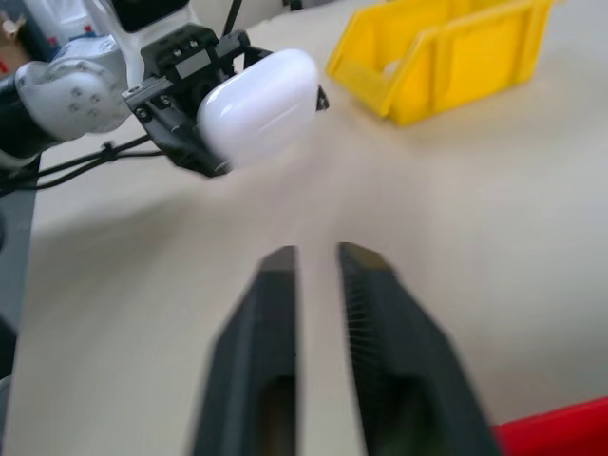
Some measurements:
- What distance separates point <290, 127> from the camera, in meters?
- Roughly 0.165m
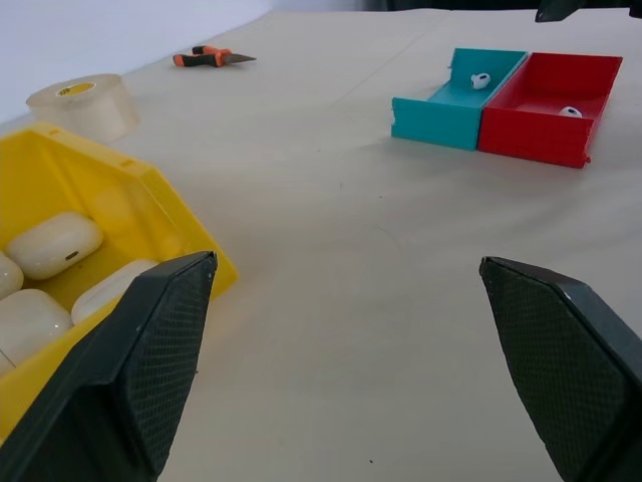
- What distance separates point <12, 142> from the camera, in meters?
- Roughly 0.251m
